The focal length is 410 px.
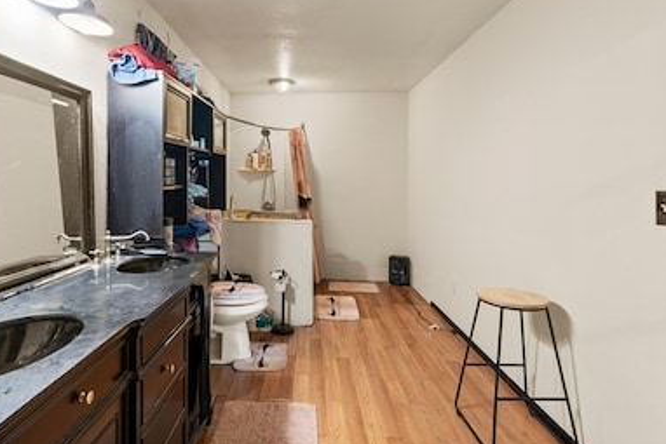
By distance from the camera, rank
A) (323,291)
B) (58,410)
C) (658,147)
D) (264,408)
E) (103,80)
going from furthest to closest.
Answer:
(323,291), (264,408), (103,80), (658,147), (58,410)

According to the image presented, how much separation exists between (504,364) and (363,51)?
2.61m

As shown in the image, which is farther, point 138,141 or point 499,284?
point 499,284

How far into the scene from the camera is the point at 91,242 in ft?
6.00

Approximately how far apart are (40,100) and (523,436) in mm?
2735

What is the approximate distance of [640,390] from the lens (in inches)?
70.0

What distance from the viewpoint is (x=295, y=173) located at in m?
4.96

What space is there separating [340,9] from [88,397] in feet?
8.39

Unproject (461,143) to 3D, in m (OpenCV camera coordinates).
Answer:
(1.05, -0.68, 3.54)

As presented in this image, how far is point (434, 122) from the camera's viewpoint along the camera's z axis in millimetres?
4188

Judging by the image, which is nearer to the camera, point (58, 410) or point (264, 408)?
point (58, 410)

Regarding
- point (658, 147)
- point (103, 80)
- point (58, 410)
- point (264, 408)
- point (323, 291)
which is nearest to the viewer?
point (58, 410)

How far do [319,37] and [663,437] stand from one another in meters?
2.95

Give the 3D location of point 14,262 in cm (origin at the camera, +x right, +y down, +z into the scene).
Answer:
(-116, 14, 137)

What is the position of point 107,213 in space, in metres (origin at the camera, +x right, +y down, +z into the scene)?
(-1.18, -0.05, 2.00)

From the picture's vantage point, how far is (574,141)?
2.10m

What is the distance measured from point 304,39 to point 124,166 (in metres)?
1.88

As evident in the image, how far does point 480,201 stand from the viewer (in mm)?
3203

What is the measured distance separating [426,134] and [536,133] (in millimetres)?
2088

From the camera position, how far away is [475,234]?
331 cm

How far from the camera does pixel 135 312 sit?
121 cm

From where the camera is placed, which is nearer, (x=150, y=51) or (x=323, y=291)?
(x=150, y=51)

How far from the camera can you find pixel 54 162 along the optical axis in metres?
1.58
